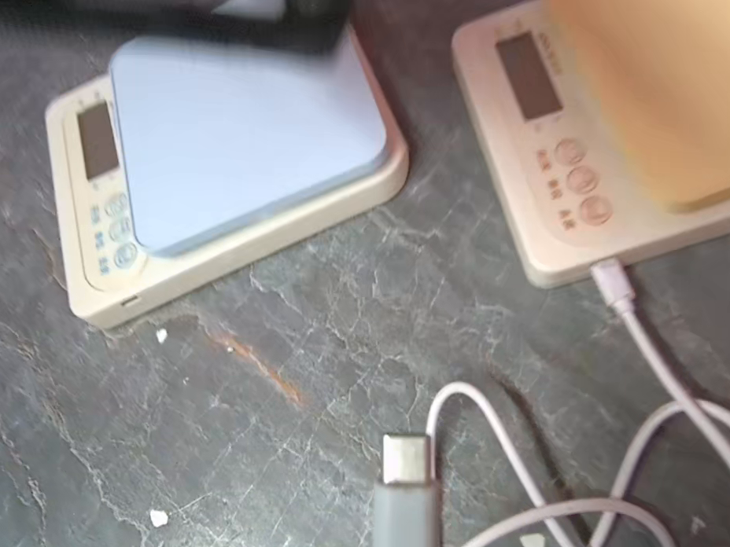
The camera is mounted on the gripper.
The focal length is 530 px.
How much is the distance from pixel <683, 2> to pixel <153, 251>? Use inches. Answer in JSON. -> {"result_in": 10.1}
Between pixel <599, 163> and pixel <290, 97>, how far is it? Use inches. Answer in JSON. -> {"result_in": 5.7}
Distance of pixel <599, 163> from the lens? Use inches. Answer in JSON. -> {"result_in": 9.0}
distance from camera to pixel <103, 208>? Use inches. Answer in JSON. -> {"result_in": 11.0}
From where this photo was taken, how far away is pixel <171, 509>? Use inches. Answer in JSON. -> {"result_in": 9.1}
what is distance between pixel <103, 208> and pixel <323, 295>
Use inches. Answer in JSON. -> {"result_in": 4.9}
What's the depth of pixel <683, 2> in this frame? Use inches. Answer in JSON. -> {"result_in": 9.1}
